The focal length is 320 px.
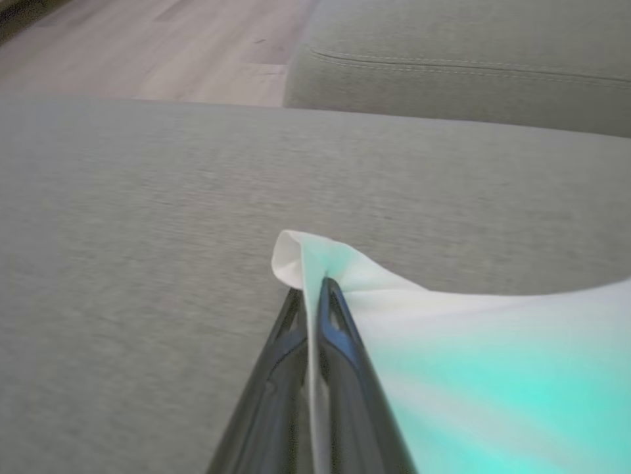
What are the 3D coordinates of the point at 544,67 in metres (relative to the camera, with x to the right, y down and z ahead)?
(0.185, -0.136, 0.269)

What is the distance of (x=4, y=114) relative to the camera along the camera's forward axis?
226mm

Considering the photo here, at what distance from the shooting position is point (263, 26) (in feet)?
3.784

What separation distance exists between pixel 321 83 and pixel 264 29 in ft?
3.243

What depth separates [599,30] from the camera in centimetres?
25.4

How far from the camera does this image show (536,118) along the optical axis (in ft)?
0.945

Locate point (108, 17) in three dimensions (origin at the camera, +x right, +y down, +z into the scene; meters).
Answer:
(-0.904, -0.960, 1.438)

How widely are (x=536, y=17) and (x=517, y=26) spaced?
1.5 cm

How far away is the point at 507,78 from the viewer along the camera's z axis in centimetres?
28.0

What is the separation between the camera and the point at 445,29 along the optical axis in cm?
28.5

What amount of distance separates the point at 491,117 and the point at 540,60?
0.052 meters

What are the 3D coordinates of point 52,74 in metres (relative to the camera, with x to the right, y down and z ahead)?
(-0.952, -0.589, 1.172)

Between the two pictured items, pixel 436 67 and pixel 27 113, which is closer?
pixel 27 113

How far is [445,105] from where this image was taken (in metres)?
0.306

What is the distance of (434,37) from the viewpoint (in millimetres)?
288

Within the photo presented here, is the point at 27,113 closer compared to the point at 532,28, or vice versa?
the point at 27,113

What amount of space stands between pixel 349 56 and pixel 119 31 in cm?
145.7

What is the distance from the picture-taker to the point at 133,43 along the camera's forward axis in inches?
48.26

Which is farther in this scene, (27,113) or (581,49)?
(581,49)

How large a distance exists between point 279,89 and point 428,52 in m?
0.681

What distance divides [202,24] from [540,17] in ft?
4.239
